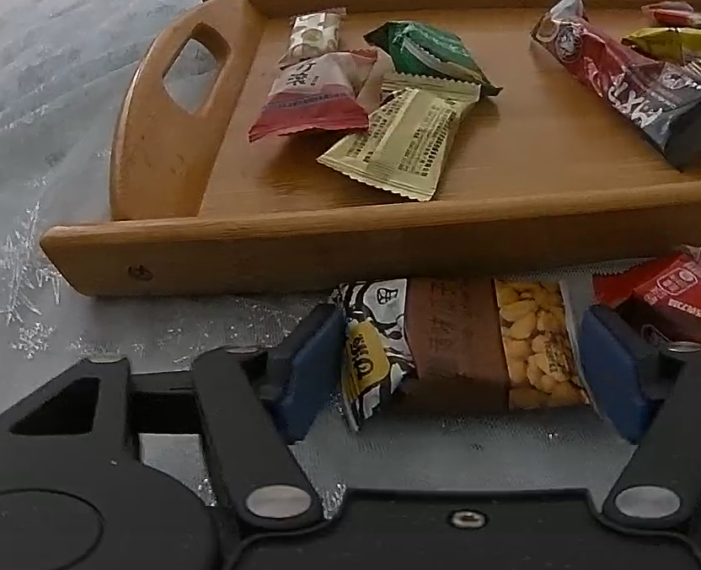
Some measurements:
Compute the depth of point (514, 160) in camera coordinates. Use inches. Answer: It's 9.0 in away.
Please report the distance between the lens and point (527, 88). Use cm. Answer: It's 27.2 cm away.
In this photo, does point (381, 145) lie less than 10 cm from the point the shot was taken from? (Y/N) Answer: N
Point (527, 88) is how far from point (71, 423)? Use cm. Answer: ~24.7 cm
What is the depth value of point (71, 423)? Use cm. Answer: Point (71, 423) sits about 9.2 cm away.
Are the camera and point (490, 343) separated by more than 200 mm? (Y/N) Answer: N
